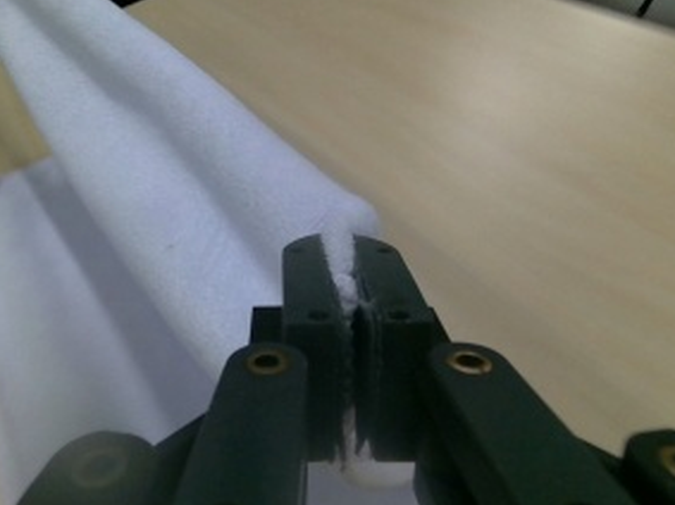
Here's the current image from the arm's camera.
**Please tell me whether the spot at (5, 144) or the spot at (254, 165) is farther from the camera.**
the spot at (5, 144)

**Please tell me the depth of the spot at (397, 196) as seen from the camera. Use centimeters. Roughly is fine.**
33 centimetres

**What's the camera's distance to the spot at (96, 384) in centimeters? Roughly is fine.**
26 centimetres

